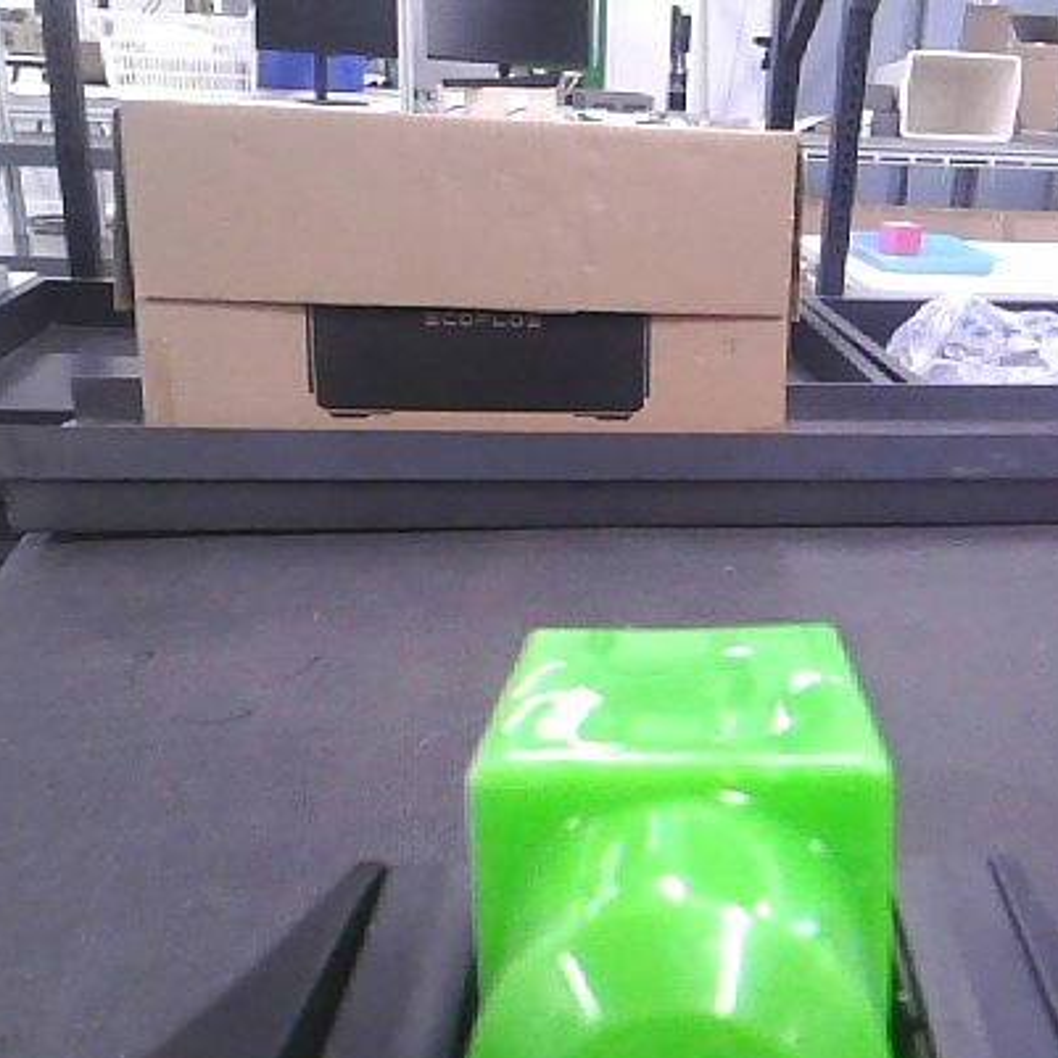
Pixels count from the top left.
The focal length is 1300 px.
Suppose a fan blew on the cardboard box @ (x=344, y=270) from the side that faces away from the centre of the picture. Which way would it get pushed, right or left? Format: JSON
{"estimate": "right"}

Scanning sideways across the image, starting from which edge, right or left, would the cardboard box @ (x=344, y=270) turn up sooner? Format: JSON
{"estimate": "left"}

